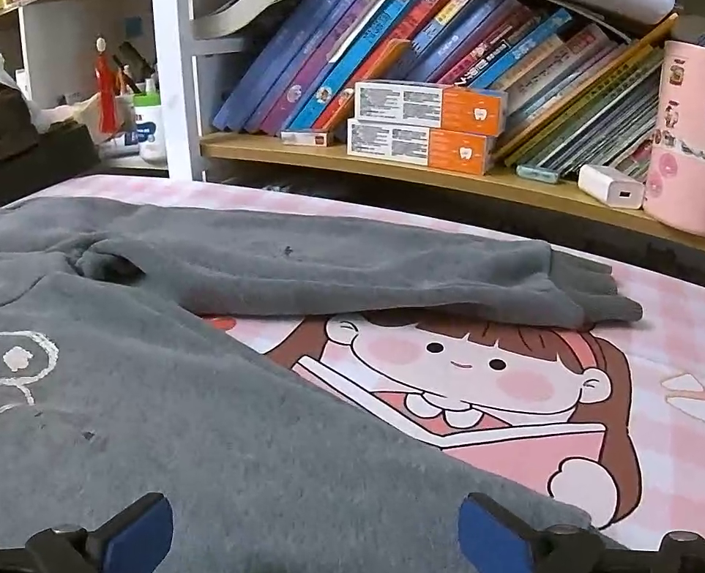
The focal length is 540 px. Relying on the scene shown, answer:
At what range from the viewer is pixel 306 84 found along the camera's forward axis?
613 millimetres

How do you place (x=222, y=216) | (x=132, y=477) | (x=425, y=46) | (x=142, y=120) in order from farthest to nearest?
(x=142, y=120) > (x=425, y=46) > (x=222, y=216) > (x=132, y=477)

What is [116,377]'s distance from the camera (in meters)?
0.261

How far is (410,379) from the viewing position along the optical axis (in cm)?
27.9

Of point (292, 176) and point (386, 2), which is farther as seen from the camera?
point (292, 176)

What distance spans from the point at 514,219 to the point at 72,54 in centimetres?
82.6

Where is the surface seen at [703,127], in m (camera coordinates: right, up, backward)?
(0.289, 0.142, -0.371)

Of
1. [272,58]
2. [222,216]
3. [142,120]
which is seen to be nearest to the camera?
[222,216]

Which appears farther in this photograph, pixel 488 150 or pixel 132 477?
pixel 488 150

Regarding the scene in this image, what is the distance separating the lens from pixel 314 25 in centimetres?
58.3

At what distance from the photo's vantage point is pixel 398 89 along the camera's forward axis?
0.510 meters

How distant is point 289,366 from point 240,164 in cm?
43.3

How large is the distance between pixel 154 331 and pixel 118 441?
82 millimetres

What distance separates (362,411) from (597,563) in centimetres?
16.8

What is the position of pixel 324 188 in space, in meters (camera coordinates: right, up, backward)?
(-0.031, 0.115, -0.632)

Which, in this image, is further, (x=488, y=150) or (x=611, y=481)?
(x=488, y=150)

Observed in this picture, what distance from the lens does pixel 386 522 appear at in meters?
0.183

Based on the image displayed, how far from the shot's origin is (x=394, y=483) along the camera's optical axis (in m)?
0.197

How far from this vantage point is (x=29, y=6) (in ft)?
2.410

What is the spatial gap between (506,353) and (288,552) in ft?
0.588

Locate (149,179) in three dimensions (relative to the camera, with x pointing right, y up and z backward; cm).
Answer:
(-24.8, 13.9, -64.1)

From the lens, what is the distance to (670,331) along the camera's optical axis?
0.335 m

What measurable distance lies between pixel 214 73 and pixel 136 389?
0.523m
